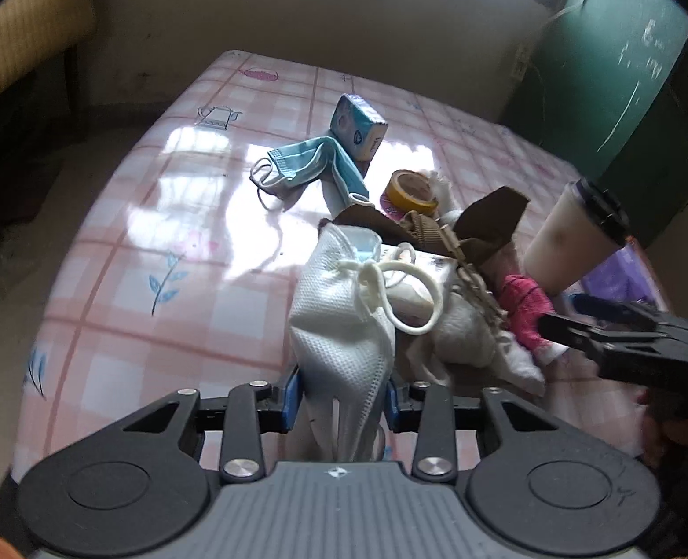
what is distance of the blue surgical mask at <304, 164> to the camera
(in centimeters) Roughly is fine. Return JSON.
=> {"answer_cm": 30}
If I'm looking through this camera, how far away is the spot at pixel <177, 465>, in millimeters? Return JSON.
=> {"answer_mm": 54}
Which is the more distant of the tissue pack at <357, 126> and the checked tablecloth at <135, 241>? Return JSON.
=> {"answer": "tissue pack"}
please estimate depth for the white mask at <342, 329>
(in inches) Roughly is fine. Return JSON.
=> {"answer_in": 5}
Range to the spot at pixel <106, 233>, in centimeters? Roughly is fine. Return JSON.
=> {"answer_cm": 20}
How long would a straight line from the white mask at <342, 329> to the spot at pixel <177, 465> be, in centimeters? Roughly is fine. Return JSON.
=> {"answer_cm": 8}
